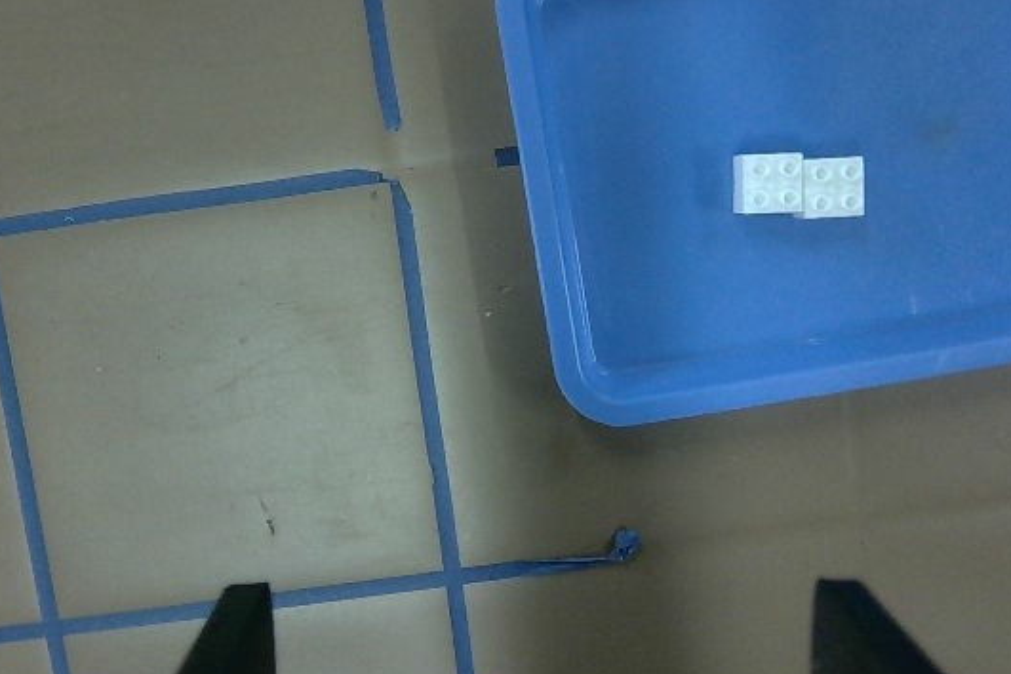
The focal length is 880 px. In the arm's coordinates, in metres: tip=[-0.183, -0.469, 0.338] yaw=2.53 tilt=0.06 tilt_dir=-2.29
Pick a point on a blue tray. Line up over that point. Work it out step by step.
Blue tray: pixel (890, 18)
Where the gripper would land: (502, 340)
Offset right in the image ~ 0.218 m
Offset up in the image ~ 0.176 m
Image right, in the arm's axes = (cos(yaw), sin(yaw)) = (cos(2.53), sin(2.53)) = (-0.819, 0.574)
Image up, in the arm's axes = (-sin(yaw), cos(yaw)) = (-0.574, -0.819)
Move = offset right * image right + offset up * image up = 0.218 * (-0.819, 0.574) + 0.176 * (-0.574, -0.819) = (-0.280, -0.019) m
New position = tip + move = (-0.183, -0.469) + (-0.280, -0.019) = (-0.463, -0.488) m
Distance to move = sqrt((-0.280)**2 + (-0.019)**2) = 0.281 m
Lined up before the move (within 0.02 m)? 0.281 >= 0.02, so no
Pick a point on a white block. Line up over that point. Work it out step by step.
White block: pixel (768, 179)
Where the gripper would land: (502, 340)
Offset right in the image ~ 0.145 m
Offset up in the image ~ 0.087 m
Image right, in the arm's axes = (cos(yaw), sin(yaw)) = (cos(2.53), sin(2.53)) = (-0.819, 0.574)
Image up, in the arm's axes = (-sin(yaw), cos(yaw)) = (-0.574, -0.819)
Move = offset right * image right + offset up * image up = 0.145 * (-0.819, 0.574) + 0.087 * (-0.574, -0.819) = (-0.169, 0.012) m
New position = tip + move = (-0.183, -0.469) + (-0.169, 0.012) = (-0.352, -0.457) m
Distance to move = sqrt((-0.169)**2 + 0.012**2) = 0.169 m
Lined up before the move (within 0.02 m)? 0.169 >= 0.02, so no
